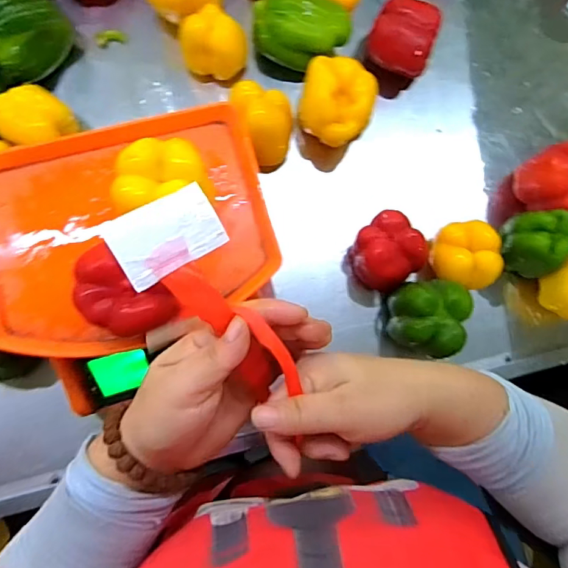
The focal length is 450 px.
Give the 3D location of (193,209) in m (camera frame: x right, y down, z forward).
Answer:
(-0.051, -0.043, 0.262)

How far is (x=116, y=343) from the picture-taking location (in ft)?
1.448

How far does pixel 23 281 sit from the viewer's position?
1.488ft

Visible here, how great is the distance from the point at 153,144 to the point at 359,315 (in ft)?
1.220

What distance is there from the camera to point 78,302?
0.386 m

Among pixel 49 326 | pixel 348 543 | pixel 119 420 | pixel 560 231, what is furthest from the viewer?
pixel 560 231

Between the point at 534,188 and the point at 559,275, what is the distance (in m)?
0.114

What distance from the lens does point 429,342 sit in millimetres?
508

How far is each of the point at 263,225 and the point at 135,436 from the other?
0.838 feet

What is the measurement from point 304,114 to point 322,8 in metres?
0.129

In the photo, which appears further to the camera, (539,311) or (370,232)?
(539,311)

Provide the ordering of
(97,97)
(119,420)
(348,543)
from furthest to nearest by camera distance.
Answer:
(97,97)
(119,420)
(348,543)

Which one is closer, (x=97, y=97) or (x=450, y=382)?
(x=450, y=382)

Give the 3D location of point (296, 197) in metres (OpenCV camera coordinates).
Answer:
(0.019, -0.131, 0.679)

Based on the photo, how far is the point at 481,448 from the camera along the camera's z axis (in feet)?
1.005

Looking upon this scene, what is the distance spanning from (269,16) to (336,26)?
8.4 centimetres

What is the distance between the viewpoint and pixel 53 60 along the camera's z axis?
0.582m

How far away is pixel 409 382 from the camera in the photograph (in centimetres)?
28.6

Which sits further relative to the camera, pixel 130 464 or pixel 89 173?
pixel 89 173

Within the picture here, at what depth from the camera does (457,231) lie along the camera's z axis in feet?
1.797

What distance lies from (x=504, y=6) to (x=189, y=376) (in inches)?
27.74

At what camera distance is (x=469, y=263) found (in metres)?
0.530

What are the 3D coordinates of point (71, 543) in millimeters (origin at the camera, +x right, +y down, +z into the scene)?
(-133, 162, 294)
